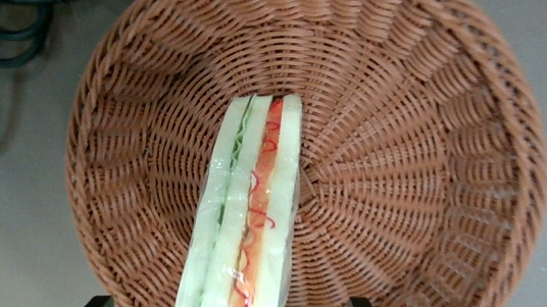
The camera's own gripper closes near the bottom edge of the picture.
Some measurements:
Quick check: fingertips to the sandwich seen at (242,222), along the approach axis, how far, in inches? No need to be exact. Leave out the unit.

2

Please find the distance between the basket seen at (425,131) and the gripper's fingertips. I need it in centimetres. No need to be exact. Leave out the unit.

17

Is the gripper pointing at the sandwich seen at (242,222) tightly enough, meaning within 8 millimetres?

no

